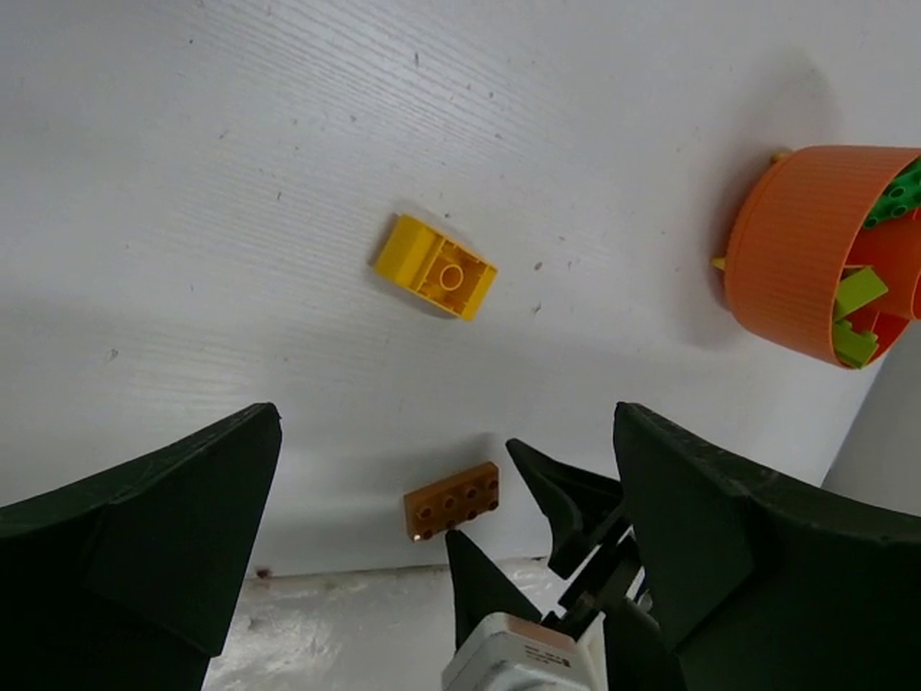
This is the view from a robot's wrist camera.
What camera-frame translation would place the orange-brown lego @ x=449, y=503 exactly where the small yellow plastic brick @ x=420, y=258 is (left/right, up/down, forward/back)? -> 1.2 centimetres to the left, 13.7 centimetres up, 7.8 centimetres back.
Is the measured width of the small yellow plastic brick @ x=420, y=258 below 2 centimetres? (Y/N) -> N.
